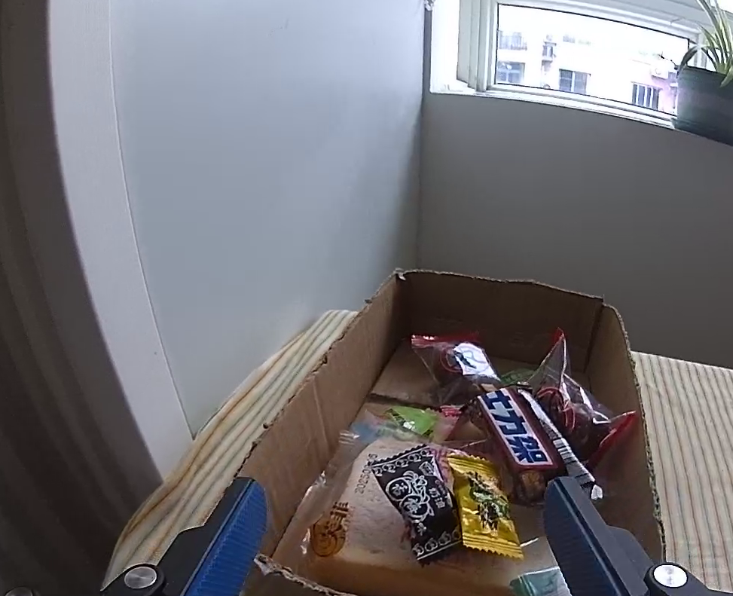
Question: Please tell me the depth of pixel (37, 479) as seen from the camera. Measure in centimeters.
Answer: about 25.5cm

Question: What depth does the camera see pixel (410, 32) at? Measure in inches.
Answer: about 23.3in

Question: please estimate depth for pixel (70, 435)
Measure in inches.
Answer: about 9.3in

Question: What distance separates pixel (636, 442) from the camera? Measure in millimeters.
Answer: about 185mm

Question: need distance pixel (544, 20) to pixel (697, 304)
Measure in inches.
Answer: about 40.9in

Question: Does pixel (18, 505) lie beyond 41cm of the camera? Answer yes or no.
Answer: no

